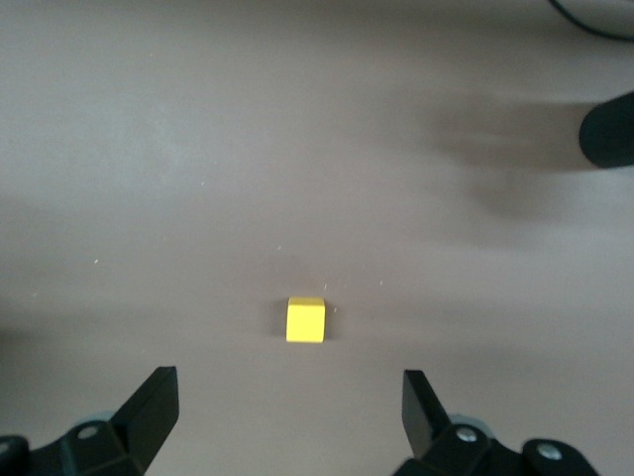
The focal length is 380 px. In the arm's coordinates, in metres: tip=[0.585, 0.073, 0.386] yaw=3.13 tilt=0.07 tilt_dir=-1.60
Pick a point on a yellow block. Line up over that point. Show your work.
Yellow block: pixel (304, 319)
Going straight down, the gripper lands at: (309, 267)
Gap right in the picture: about -0.006 m
Gap up in the picture: about -0.062 m
Picture right, in the arm's axes = (cos(yaw), sin(yaw)) = (cos(3.13), sin(3.13)) = (-1.000, 0.012)
Picture up, in the arm's axes = (-sin(yaw), cos(yaw)) = (-0.012, -1.000)
Move = gap right * picture right + gap up * picture up = -0.006 * (-1.000, 0.012) + (-0.062) * (-0.012, -1.000) = (0.007, 0.062) m
Goal = tip + move = (0.585, 0.073) + (0.007, 0.062) = (0.592, 0.135) m
Distance to move = sqrt(0.007^2 + 0.062^2) = 0.062 m
Lined up already (within 0.02 m)? 0.062 >= 0.02, so no
